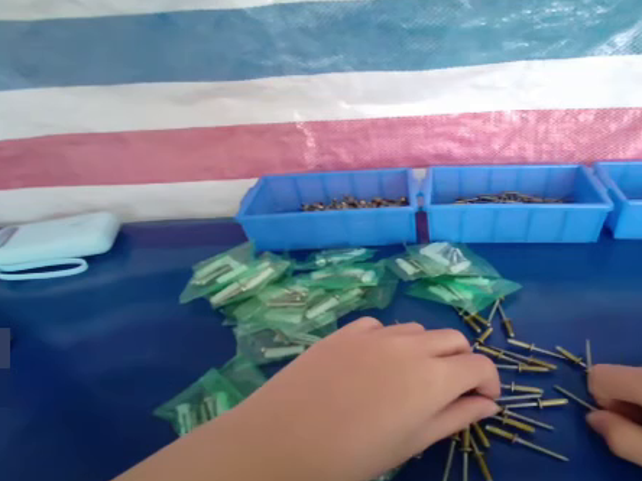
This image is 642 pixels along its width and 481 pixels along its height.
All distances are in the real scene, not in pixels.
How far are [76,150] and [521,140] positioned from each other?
449 millimetres

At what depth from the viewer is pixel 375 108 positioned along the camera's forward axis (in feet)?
1.41

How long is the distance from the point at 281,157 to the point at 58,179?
0.807ft

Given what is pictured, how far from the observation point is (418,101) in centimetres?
41.4

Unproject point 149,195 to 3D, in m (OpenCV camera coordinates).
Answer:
(-0.180, -0.067, 0.539)

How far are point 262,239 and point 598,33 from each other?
0.36m

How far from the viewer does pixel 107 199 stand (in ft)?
1.80

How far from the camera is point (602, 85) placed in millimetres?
356

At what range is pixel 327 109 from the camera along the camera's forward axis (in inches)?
17.22

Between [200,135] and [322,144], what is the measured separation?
0.12m

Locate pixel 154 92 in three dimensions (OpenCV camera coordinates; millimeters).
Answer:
(-149, -183, 450)

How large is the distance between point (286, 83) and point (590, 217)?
308 millimetres

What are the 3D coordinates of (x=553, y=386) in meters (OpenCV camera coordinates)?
(0.128, 0.106, 0.237)

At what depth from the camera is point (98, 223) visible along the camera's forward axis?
0.46 meters

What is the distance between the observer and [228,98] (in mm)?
441

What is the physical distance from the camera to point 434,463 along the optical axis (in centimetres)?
21.7

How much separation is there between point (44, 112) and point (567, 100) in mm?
495

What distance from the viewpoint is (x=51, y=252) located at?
1.434 feet
